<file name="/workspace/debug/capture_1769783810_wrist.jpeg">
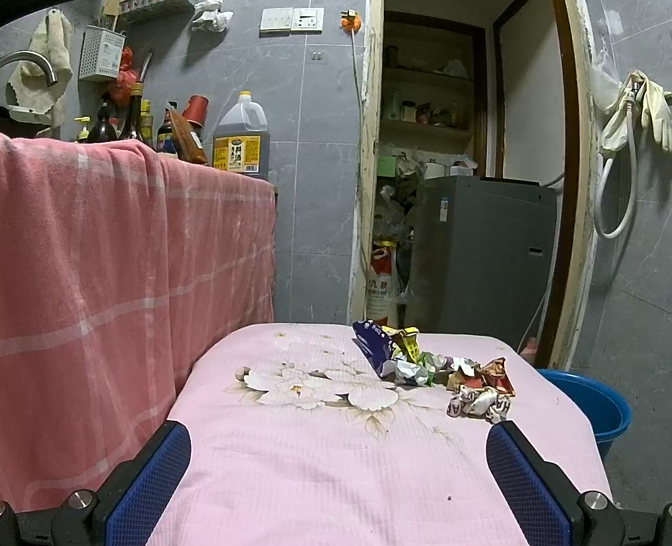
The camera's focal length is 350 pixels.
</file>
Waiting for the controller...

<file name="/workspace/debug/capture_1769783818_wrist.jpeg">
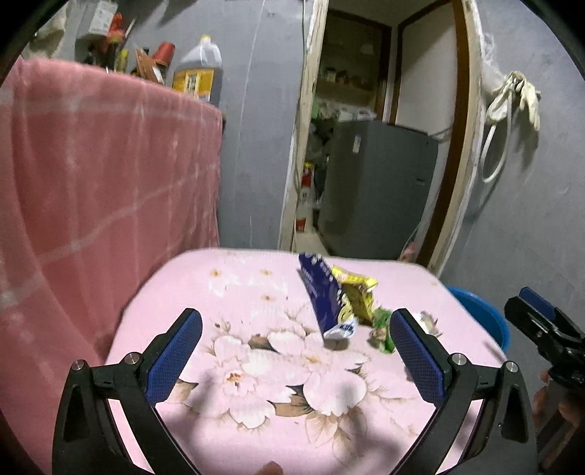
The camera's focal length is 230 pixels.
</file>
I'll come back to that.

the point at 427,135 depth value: 977 millimetres
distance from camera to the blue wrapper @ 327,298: 249 millimetres
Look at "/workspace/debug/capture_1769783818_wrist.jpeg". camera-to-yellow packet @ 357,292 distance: 234 millimetres
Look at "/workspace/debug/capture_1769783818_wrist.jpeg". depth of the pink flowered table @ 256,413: 128 millimetres
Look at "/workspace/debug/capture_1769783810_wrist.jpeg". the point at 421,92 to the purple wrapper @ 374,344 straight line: 2079 millimetres
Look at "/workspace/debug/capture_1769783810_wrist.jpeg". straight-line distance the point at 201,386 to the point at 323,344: 190 millimetres
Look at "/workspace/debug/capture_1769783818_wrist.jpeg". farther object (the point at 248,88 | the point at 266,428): The point at 248,88
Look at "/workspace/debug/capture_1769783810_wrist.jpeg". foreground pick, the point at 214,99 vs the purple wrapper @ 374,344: The purple wrapper @ 374,344
